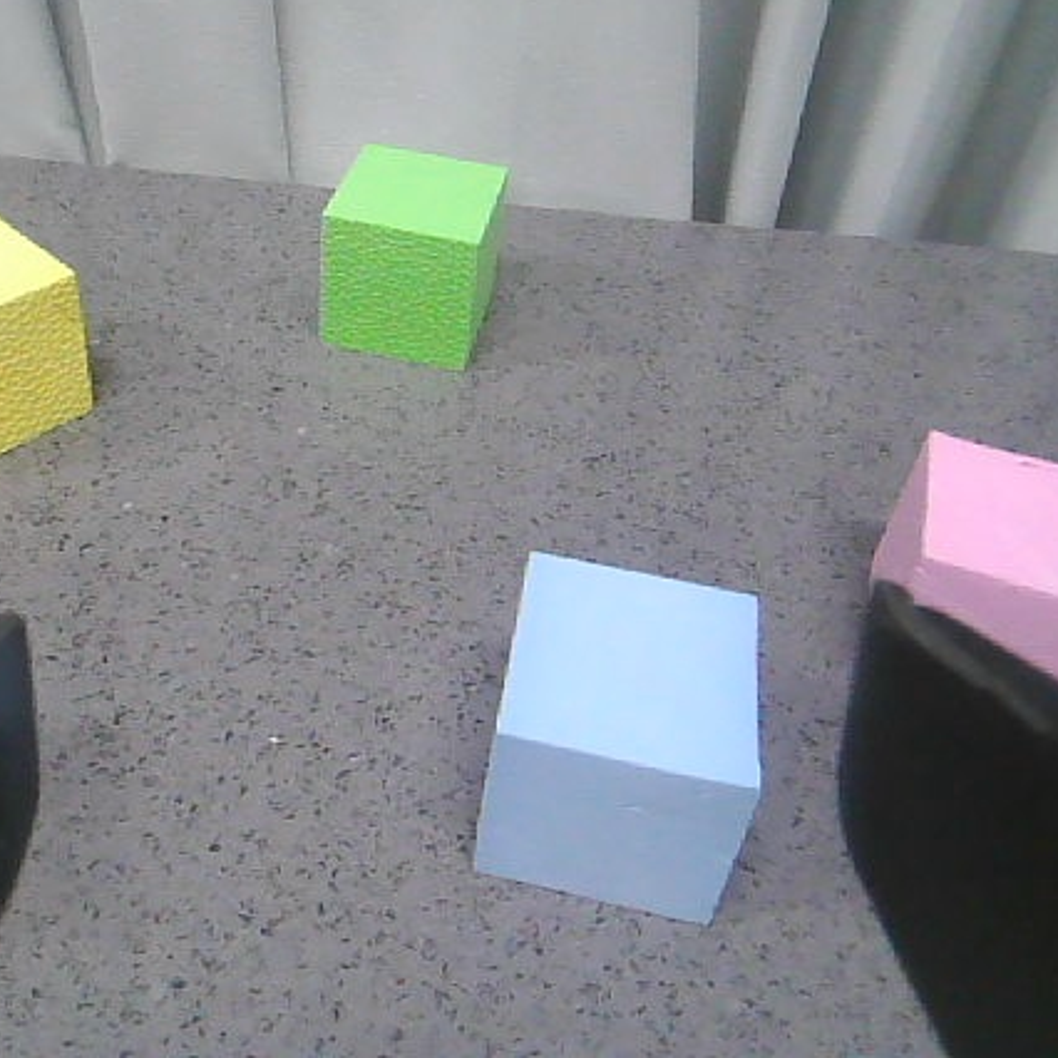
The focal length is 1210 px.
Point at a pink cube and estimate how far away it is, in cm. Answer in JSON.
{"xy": [1019, 547], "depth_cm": 34.1}
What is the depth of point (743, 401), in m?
0.48
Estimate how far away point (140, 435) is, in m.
0.44
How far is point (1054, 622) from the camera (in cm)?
33.3
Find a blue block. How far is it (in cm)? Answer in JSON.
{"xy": [622, 773], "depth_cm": 28.1}
